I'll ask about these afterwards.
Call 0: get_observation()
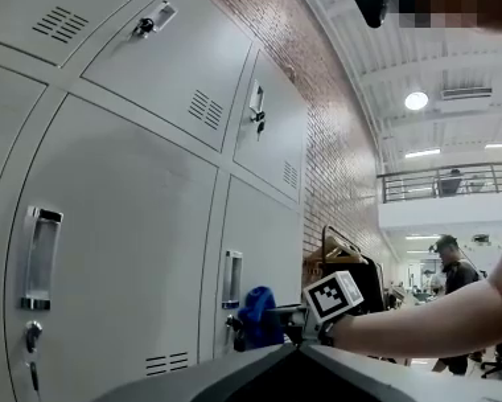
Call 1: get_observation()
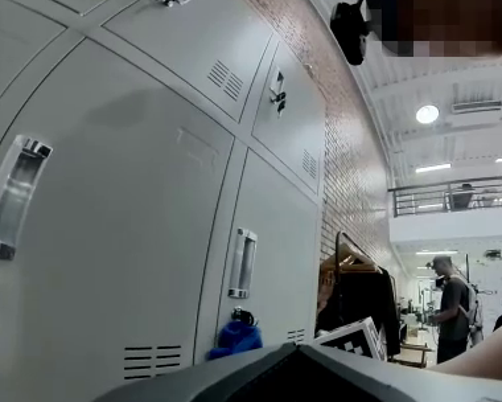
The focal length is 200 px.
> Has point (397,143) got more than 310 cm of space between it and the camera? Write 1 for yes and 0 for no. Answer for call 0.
1
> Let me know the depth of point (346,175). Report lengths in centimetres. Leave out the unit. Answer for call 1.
229
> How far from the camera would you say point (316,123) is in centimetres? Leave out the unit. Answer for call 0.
221
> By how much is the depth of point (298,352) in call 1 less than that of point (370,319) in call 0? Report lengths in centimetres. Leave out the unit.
17
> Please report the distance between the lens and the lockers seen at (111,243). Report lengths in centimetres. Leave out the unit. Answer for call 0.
23
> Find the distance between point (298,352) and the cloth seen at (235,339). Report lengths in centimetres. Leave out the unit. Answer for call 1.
19
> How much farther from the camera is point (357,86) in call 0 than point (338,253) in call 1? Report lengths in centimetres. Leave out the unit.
272
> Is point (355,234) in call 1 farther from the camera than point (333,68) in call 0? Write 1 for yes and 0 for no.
0
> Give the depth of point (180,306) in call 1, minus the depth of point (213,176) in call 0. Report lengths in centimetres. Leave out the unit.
-15
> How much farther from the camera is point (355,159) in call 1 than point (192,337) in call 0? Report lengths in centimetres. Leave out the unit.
245
